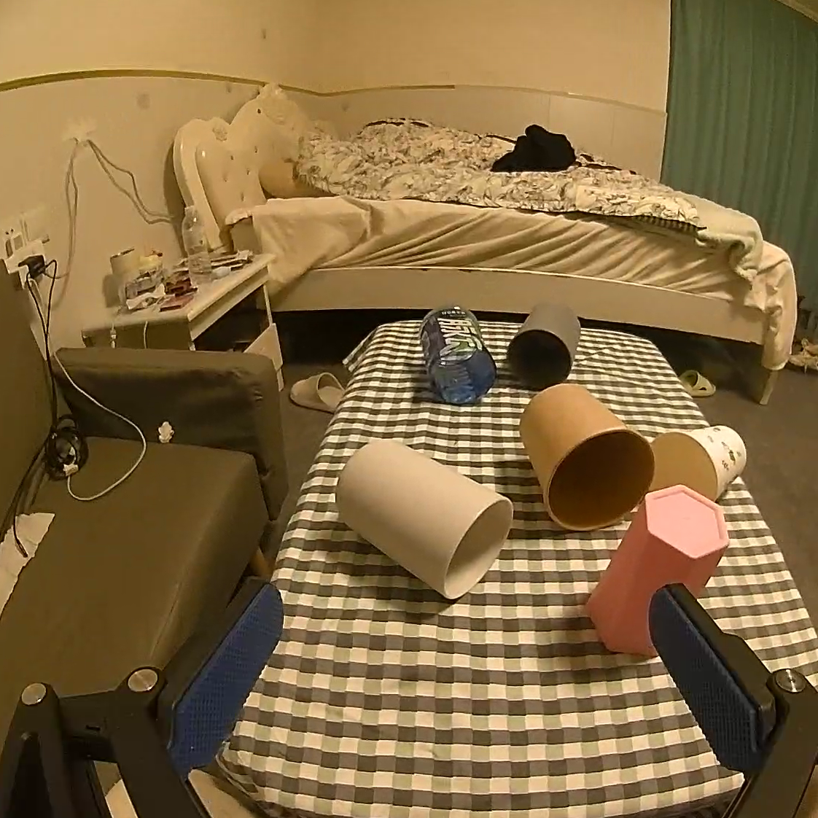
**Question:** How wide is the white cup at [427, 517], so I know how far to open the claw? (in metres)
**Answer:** 0.07 meters

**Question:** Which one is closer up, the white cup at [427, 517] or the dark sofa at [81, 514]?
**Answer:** the white cup

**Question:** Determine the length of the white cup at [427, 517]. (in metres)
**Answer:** 0.12 meters

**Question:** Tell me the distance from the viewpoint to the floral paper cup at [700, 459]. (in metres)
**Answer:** 0.30 meters

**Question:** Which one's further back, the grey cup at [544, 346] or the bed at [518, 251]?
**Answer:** the bed

